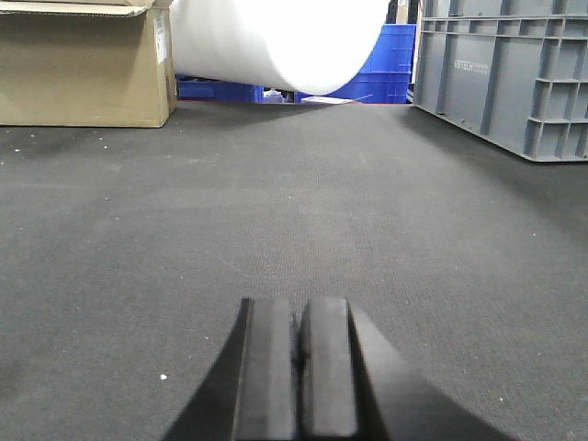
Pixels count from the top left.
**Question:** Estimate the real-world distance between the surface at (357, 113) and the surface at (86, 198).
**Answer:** They're about 74.2 centimetres apart.

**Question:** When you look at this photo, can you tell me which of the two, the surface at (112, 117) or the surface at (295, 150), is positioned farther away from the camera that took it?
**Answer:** The surface at (112, 117) sits farther back.

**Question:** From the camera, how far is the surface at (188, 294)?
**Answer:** It's roughly 40.2 centimetres from the lens.

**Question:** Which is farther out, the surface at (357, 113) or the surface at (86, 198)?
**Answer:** The surface at (357, 113).

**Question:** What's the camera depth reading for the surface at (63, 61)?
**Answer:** Estimated at 92.9 centimetres.

